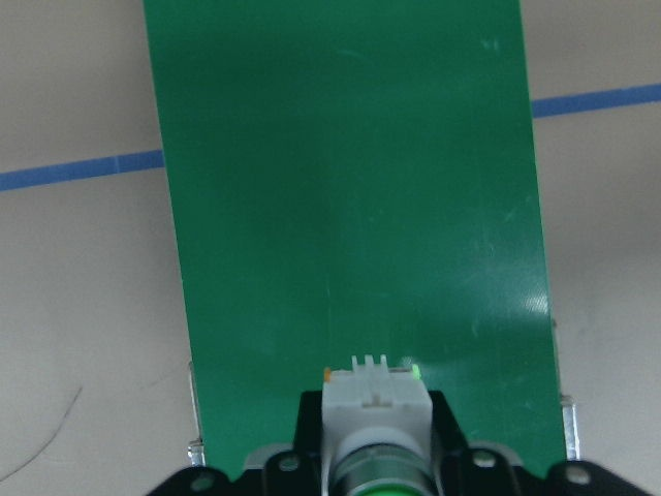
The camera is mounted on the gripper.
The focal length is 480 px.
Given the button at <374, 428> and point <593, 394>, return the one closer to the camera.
the button at <374, 428>
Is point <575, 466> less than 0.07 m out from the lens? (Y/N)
N
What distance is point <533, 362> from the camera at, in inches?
7.6 in
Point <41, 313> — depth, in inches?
10.6 in
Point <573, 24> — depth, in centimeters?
26.1 cm
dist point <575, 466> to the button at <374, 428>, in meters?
0.051 m
